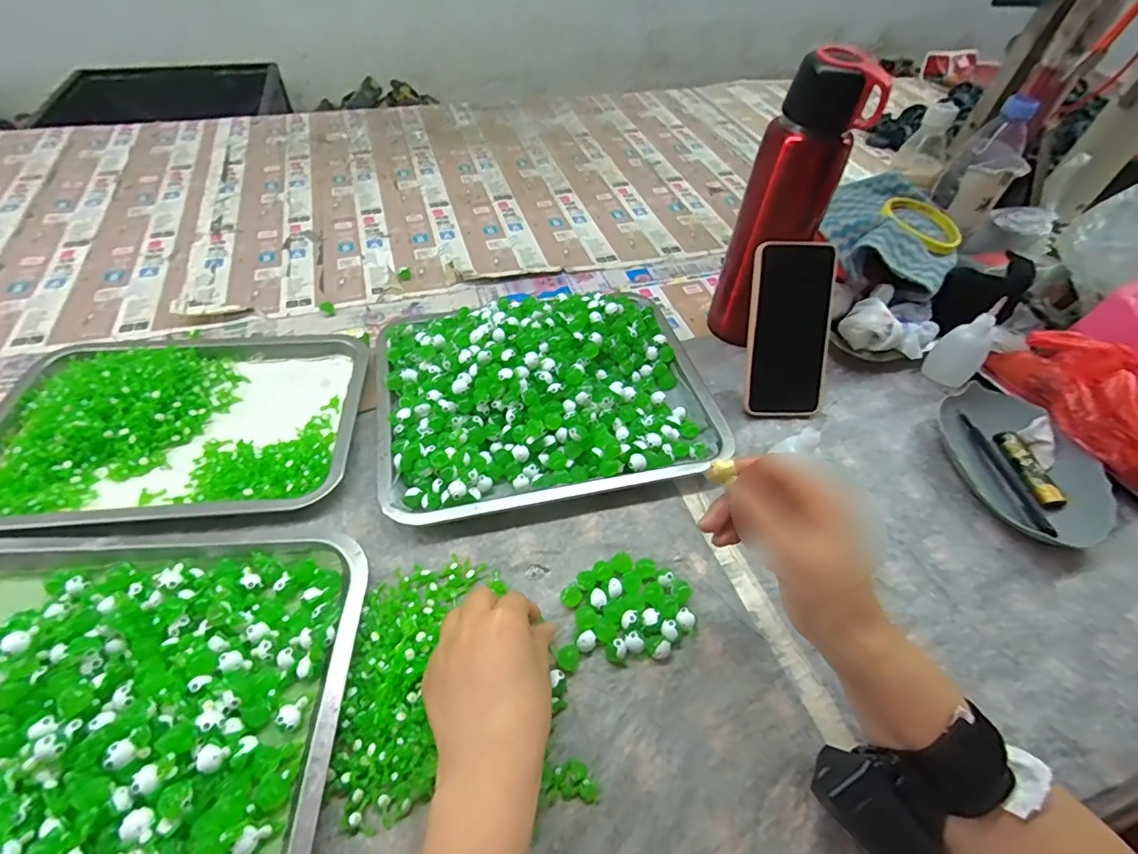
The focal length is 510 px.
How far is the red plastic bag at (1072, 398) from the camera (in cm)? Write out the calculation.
Edges: (983, 364), (1137, 489)
True span across the view ≈ 18.2 cm
Span in the image = √((1137 - 983)² + (489 - 364)²) = 198 px
Distance = focal length · true span / span in the image = 510 · 18.2 / 198 = 46.9 cm
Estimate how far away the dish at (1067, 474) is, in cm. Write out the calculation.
Edges: (946, 397), (1103, 540)
True span across the view ≈ 19.4 cm
Span in the image = √((1103 - 946)² + (540 - 397)²) = 212 px
Distance = focal length · true span / span in the image = 510 · 19.4 / 212 = 46.7 cm
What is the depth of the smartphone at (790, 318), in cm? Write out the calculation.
Edges: (797, 242), (781, 417)
True span across the view ≈ 17.0 cm
Span in the image = √((797 - 781)² + (417 - 242)²) = 176 px
Distance = focal length · true span / span in the image = 510 · 17.0 / 176 = 49.3 cm
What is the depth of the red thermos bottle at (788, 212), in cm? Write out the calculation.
Edges: (862, 50), (713, 334)
True span across the view ≈ 31.1 cm
Span in the image = √((862 - 713)² + (334 - 50)²) = 321 px
Distance = focal length · true span / span in the image = 510 · 31.1 / 321 = 49.4 cm
